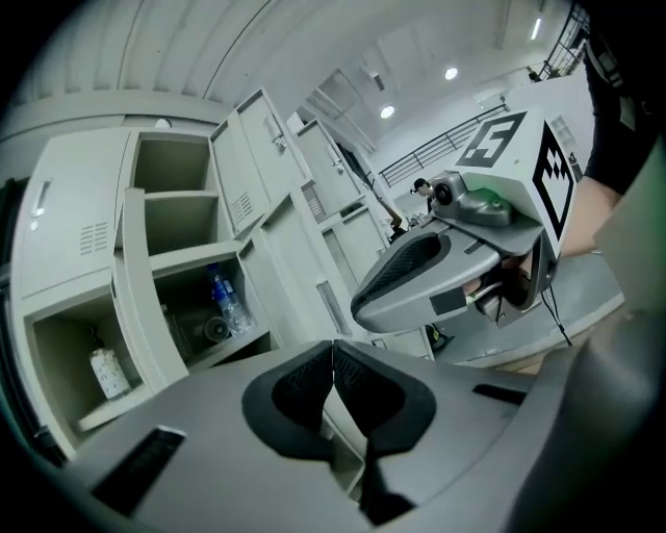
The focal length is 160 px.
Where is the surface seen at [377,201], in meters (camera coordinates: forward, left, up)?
(1.411, -0.426, 0.583)

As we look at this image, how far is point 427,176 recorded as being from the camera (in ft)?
16.624

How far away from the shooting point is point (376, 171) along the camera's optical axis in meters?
5.554

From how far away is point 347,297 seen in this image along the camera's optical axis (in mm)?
239

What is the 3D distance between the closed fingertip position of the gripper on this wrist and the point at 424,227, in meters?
0.121

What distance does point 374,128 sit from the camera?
4.639 m

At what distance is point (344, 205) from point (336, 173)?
13.3 centimetres

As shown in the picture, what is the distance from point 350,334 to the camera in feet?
0.788

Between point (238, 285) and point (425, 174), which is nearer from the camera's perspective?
point (238, 285)

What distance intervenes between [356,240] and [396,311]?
0.490m

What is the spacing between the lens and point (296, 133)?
0.576 metres

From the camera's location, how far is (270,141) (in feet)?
1.103

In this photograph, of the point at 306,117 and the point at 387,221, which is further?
the point at 306,117

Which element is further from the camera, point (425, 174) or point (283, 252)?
point (425, 174)

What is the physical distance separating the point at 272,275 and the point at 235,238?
173mm

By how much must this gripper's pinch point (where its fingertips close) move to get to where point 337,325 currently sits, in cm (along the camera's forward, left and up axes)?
(14.2, -0.1, -5.1)

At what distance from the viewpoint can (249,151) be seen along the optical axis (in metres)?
0.361

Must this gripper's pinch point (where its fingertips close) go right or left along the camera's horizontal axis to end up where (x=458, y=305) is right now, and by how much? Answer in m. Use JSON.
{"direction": "right", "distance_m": 0.074}

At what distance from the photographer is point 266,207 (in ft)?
1.173

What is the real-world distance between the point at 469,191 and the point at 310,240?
0.665ft

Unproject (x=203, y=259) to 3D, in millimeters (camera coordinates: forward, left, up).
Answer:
(307, 298, 7)

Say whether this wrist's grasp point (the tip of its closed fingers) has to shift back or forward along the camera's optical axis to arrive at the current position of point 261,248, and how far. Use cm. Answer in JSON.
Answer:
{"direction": "forward", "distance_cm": 20.1}

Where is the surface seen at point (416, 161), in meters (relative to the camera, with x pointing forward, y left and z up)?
(5.056, -3.254, 3.894)

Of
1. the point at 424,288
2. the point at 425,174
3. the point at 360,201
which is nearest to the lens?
the point at 424,288

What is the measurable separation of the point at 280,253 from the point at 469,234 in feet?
0.921

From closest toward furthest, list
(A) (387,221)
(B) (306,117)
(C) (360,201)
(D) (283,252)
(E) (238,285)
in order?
(D) (283,252)
(E) (238,285)
(C) (360,201)
(A) (387,221)
(B) (306,117)
